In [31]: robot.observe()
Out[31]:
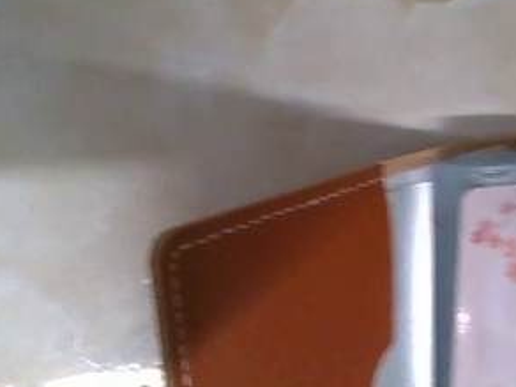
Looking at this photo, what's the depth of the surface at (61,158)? approx. 15.1cm
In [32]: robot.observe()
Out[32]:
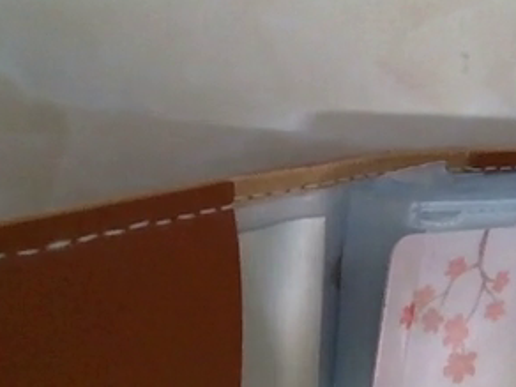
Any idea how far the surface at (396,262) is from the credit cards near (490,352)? approx. 2.5cm
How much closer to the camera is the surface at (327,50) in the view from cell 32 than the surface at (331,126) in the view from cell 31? 6.4cm
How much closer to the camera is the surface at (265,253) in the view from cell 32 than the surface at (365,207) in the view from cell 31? 6.9cm
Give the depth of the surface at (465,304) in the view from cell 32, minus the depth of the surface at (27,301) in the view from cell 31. -6.2cm
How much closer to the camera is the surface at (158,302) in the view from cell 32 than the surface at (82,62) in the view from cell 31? 6.8cm
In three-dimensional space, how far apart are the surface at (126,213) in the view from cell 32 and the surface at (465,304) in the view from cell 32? approx. 4.9cm
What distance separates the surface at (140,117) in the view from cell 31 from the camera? approx. 15.2cm
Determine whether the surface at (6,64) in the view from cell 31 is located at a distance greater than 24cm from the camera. no
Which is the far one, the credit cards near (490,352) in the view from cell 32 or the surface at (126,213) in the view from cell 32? the credit cards near (490,352) in the view from cell 32
